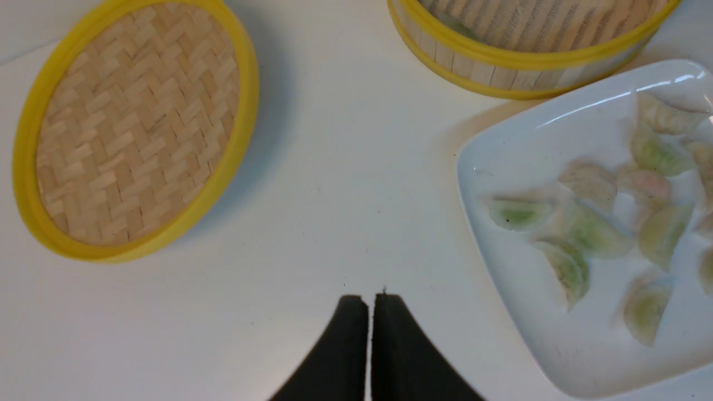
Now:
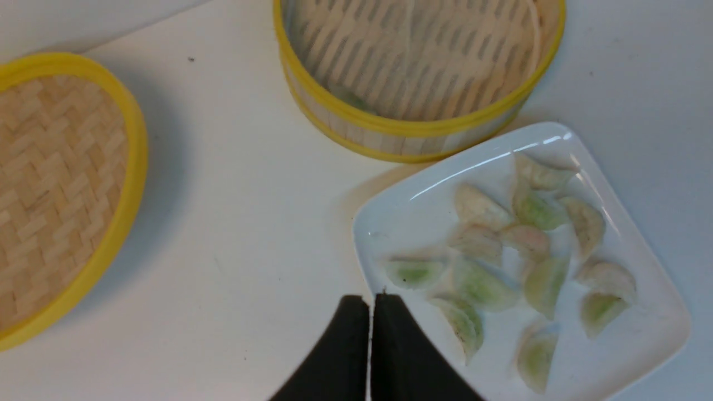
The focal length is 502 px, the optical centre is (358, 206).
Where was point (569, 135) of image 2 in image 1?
[703, 74]
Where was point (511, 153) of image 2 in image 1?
[634, 93]
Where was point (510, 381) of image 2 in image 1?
[614, 330]
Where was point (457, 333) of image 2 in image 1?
[560, 278]
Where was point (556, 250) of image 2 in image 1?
[677, 199]
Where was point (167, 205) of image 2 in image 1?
[272, 135]
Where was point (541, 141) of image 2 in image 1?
[670, 80]
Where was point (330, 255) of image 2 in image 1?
[430, 192]
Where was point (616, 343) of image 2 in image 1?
out of view
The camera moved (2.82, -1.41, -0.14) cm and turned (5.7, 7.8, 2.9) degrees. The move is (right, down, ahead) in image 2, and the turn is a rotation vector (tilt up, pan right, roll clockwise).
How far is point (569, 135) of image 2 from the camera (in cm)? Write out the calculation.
Match in image 1: (703, 74)
Lens distortion: small
With the camera's turn undone = (703, 74) rotated by (-5.7, -7.8, -2.9) degrees = (600, 120)
Disparity in x = 600 - 569 = 31 px
Pixels from centre = 600 - 358 = 242 px
Depth = (focal length * move right - pixels from centre * move ahead) / disparity = (502 * 2.82 - 242 * (-0.14)) / 31 = (1415.64 - (-33.88)) / 31 = 1449.52 / 31 = 46.8 cm
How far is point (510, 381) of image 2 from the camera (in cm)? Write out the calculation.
Match in image 1: (614, 330)
Lens distortion: small
With the camera's turn undone = (614, 330) rotated by (-5.7, -7.8, -2.9) degrees = (546, 364)
Disparity in x = 546 - 510 = 36 px
Pixels from centre = 546 - 358 = 188 px
Depth = (focal length * move right - pixels from centre * move ahead) / disparity = (502 * 2.82 - 188 * (-0.14)) / 36 = (1415.64 - (-26.32)) / 36 = 1441.96 / 36 = 40.1 cm
